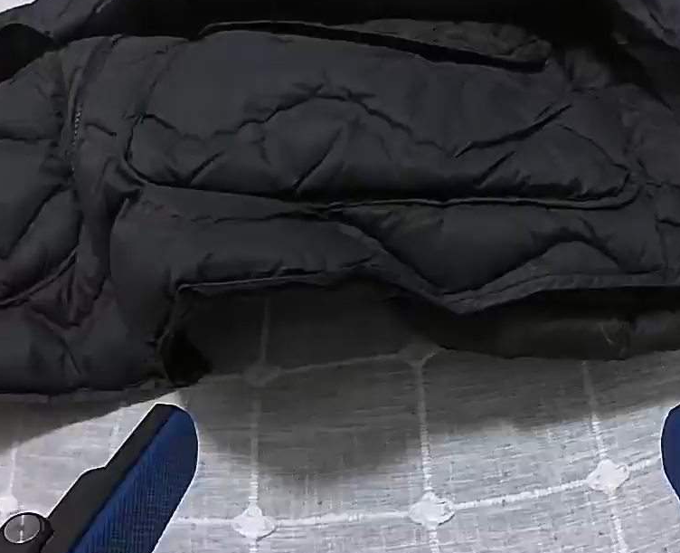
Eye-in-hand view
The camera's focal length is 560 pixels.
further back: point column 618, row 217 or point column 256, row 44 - Point column 256, row 44.
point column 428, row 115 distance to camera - 212mm.
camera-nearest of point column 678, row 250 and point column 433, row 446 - Point column 678, row 250.
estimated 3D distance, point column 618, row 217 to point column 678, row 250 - 29mm.
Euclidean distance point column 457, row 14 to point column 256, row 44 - 158mm.
